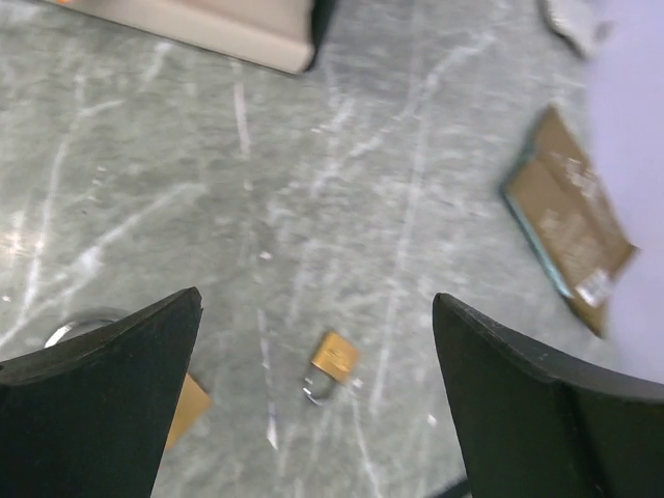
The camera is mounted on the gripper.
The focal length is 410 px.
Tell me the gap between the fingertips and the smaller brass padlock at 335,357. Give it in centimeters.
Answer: The gap between the jaw tips and the smaller brass padlock at 335,357 is about 20.1 cm.
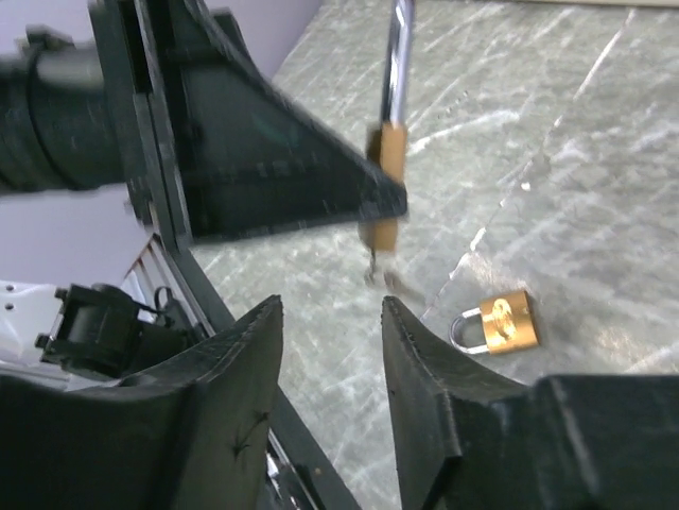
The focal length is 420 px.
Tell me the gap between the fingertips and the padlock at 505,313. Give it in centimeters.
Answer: The gap between the jaw tips and the padlock at 505,313 is about 15.9 cm.
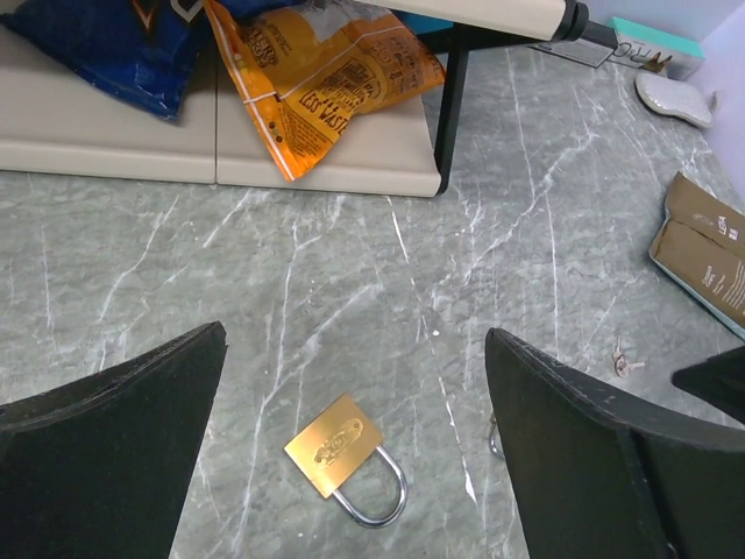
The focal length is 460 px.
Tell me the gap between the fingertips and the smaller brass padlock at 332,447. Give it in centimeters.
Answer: The gap between the jaw tips and the smaller brass padlock at 332,447 is about 23.7 cm.
